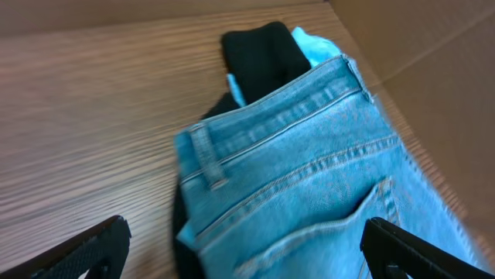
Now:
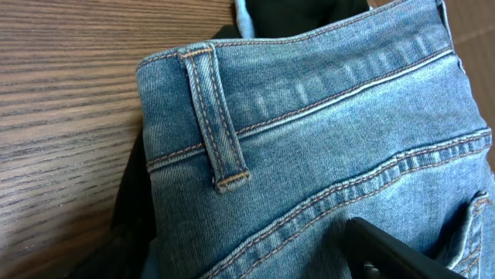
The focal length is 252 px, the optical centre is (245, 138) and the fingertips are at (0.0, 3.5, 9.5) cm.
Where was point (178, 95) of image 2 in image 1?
[189, 149]
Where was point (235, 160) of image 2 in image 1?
[217, 175]
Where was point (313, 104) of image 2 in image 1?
[258, 141]
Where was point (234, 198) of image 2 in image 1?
[218, 193]
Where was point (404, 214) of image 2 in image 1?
[319, 194]
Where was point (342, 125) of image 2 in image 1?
[277, 150]
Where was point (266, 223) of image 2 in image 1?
[235, 203]
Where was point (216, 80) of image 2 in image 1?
[207, 138]
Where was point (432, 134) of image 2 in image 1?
[334, 147]
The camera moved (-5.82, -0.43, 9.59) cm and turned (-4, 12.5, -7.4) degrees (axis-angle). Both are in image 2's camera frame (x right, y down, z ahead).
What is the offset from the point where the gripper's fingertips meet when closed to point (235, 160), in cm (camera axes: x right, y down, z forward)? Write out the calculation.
In image 1: (217, 175)
Lens distortion: small
Without the rotation = (217, 175) rotated by (4, -12.5, 7.4) degrees = (156, 151)
Shift in x = 156 - 235 = -79 px
Pixels from centre = 156 - 245 = -89 px
Depth = (focal length * move right - pixels from centre * move ahead) / shift = (252 * (-5.82) - (-89) * 9.59) / (-79) = (-1466.64 - (-853.51)) / (-79) = -613.13 / (-79) = 7.8 cm
Right of the camera = (x - centre x) * depth / focal length = (235 - 245) * 7.8 / 252 = -0.3 cm
Down from the camera = (y - centre y) * depth / focal length = (160 - 138) * 7.8 / 252 = 0.7 cm
From the fingertips = (right, down, depth) - fingertips = (-0.3, 0.7, 7.8) - (0.0, 3.5, 9.5) = (-0.3, -2.8, -1.7) cm
Would the fingertips close on that exact spot? no
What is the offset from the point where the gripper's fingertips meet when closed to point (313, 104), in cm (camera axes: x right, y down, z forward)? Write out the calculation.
In image 1: (258, 141)
Lens distortion: small
Without the rotation = (258, 141) rotated by (4, -12.5, 7.4) degrees = (203, 121)
Shift in x = 203 - 313 = -110 px
Pixels from centre = 203 - 245 = -42 px
Depth = (focal length * move right - pixels from centre * move ahead) / shift = (252 * (-5.82) - (-42) * 9.59) / (-110) = (-1466.64 - (-402.78)) / (-110) = -1063.86 / (-110) = 9.7 cm
Right of the camera = (x - centre x) * depth / focal length = (313 - 245) * 9.7 / 252 = 2.6 cm
Down from the camera = (y - centre y) * depth / focal length = (104 - 138) * 9.7 / 252 = -1.3 cm
From the fingertips = (right, down, depth) - fingertips = (2.6, -1.3, 9.7) - (0.0, 3.5, 9.5) = (2.6, -4.8, 0.2) cm
Would the fingertips close on that exact spot? no
